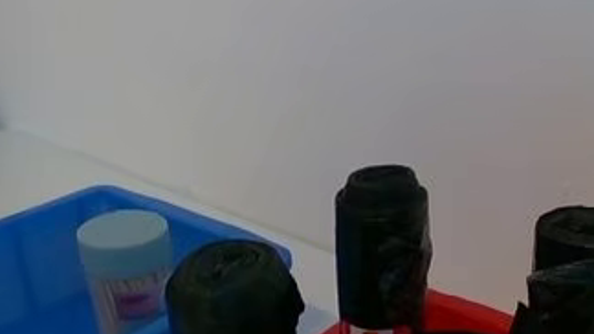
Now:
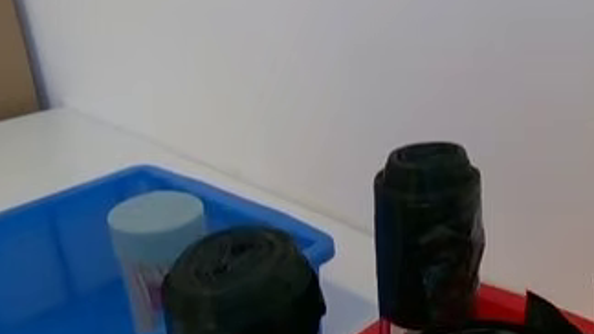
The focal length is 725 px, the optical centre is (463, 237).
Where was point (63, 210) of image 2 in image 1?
[27, 228]
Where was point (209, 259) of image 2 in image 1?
[206, 266]
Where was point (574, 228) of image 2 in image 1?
[509, 240]
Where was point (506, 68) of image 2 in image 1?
[446, 97]
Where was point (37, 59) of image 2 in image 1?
out of view
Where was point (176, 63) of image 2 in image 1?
[128, 86]
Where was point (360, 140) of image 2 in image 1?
[310, 160]
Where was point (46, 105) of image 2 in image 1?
out of view
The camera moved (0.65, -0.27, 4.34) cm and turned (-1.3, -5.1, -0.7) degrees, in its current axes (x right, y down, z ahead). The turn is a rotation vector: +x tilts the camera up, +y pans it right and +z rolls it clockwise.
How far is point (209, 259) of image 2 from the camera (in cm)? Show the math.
In image 1: (206, 266)
Lens distortion: small
With the camera's turn undone = (206, 266) rotated by (1.3, 5.1, 0.7) degrees = (277, 246)
Disparity in x = 277 - 209 = 68 px
Pixels from centre = 277 - 463 = -186 px
Depth = (focal length · move right - pixels from centre · move ahead) / disparity = (725 · 0.65 - (-186) · 4.34) / 68 = (471.25 - (-807.24)) / 68 = 1278.49 / 68 = 18.8 cm
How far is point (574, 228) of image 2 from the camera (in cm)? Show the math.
In image 1: (509, 240)
Lens distortion: small
With the camera's turn undone = (509, 240) rotated by (1.3, 5.1, 0.7) degrees = (574, 224)
Disparity in y = 224 - 228 = -4 px, too small to triangulate
Estimated depth ≈ 43.7 cm
